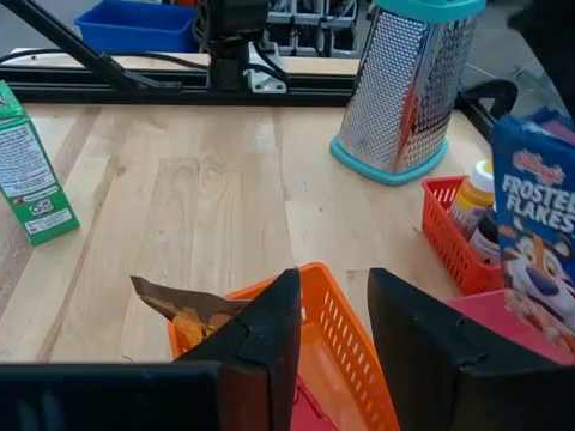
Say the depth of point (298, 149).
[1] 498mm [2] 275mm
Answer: [1]
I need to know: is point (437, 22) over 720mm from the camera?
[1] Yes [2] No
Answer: [2]
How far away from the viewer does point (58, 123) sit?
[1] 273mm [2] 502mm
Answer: [2]
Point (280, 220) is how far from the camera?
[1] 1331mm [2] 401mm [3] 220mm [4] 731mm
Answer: [2]
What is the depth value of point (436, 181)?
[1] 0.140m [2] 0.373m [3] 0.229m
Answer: [2]
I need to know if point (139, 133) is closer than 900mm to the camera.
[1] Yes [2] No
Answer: [1]
